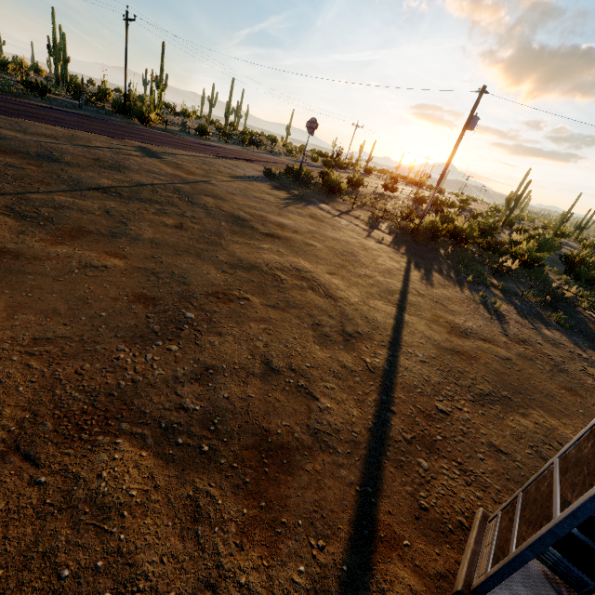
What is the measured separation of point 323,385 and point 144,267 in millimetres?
4764

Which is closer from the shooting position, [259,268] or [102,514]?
[102,514]

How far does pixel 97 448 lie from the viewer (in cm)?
320

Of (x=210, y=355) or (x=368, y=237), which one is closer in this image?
(x=210, y=355)

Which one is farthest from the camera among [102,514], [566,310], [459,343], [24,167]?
[566,310]

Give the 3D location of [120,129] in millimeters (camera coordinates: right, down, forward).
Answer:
(-12650, -11986, 21250)

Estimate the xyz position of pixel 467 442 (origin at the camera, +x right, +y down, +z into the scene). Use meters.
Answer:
(2.75, 2.34, 4.82)

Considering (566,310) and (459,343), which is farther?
(566,310)

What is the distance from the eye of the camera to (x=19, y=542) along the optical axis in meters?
2.41

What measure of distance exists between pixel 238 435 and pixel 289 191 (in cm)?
1847

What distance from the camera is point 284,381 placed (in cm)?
487

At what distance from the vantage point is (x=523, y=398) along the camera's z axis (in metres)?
6.53

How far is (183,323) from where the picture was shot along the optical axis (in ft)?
17.8

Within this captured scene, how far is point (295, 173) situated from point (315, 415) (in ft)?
78.5

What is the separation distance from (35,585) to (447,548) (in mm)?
3861

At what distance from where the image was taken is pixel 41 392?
11.7 ft

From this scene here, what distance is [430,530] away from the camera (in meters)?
3.46

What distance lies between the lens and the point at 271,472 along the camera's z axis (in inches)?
139

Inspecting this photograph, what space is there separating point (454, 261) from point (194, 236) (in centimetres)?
1377

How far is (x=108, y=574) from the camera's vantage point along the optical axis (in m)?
2.40

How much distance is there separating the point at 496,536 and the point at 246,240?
8.95 m

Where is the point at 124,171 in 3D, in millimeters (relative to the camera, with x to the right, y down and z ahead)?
(-7358, -5346, 12625)

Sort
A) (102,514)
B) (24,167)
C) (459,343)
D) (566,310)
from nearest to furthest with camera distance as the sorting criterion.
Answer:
(102,514)
(459,343)
(24,167)
(566,310)
